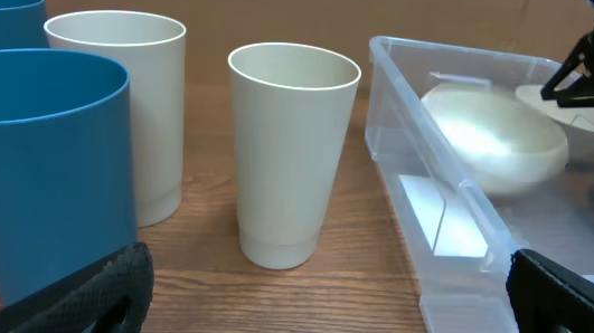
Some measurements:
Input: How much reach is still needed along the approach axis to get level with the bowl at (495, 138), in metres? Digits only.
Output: 0.330
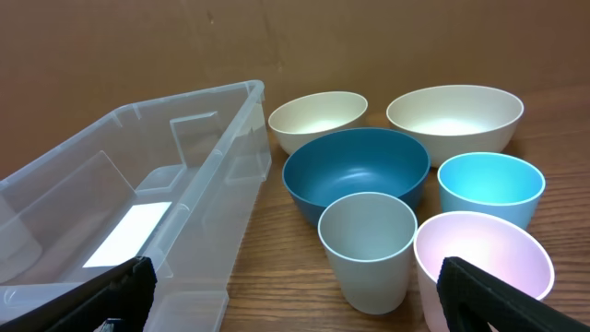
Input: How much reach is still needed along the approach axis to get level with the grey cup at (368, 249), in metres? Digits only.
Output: 0.152
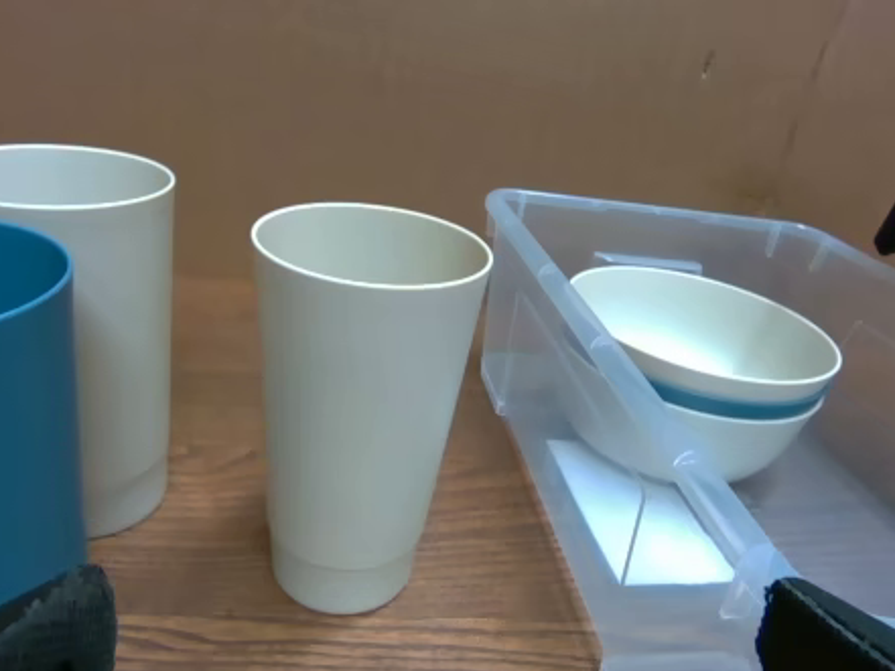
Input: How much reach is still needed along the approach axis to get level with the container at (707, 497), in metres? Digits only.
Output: 0.090
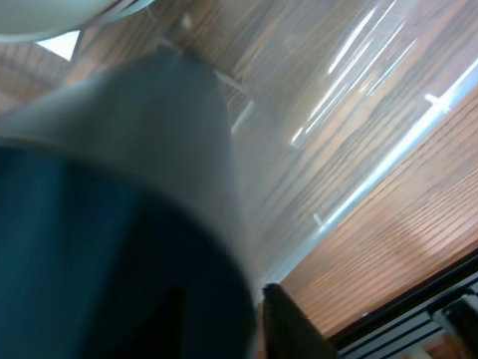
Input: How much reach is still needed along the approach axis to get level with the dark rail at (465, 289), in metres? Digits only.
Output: 0.159
